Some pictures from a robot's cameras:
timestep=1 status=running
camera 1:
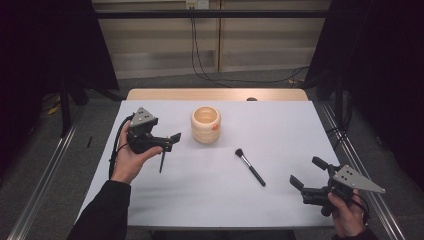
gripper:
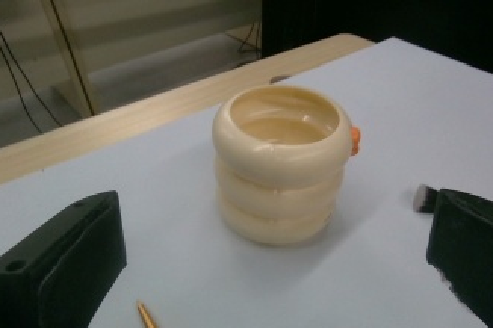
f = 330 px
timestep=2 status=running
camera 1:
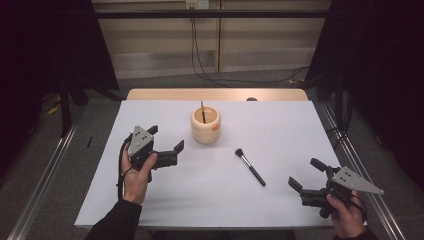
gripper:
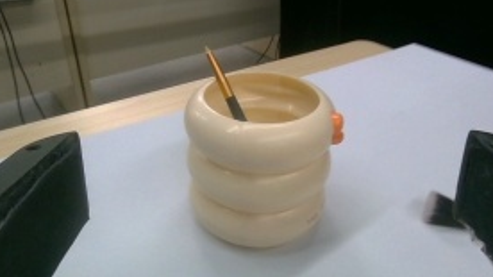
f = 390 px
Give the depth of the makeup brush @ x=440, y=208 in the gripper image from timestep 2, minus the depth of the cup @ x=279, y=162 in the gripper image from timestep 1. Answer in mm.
81 millimeters
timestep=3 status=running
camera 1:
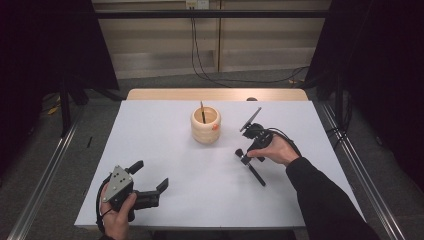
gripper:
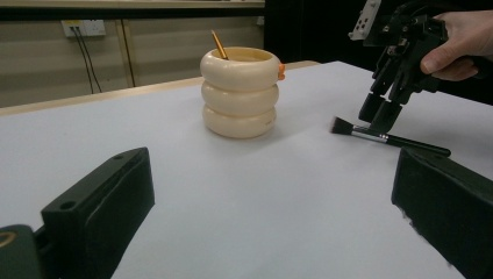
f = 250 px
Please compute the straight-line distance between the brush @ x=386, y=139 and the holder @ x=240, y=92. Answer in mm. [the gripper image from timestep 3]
206 millimeters
